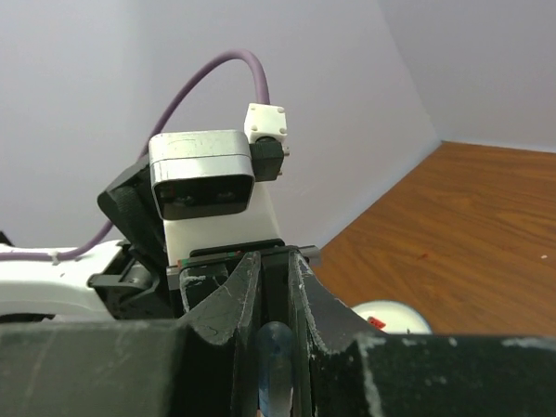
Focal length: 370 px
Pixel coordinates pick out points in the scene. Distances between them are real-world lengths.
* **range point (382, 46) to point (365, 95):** 10.6 centimeters
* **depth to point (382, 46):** 79.2 centimeters
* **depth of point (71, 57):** 61.1 centimeters
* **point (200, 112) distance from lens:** 70.9 centimeters
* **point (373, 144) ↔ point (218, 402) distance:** 84.2 centimeters
